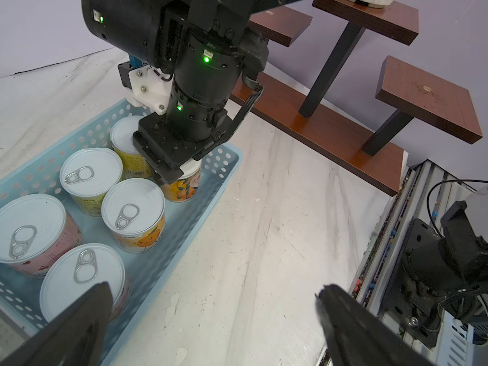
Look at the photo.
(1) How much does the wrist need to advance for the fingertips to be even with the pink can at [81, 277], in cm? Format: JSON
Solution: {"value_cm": 9.1}
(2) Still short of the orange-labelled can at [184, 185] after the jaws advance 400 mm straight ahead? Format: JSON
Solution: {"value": false}
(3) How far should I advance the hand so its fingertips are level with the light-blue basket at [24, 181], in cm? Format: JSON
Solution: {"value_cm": 16.5}
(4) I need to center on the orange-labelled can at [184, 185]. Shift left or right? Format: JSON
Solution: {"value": "left"}
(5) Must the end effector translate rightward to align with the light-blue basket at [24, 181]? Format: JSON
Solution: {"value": false}
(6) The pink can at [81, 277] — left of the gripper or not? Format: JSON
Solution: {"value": true}
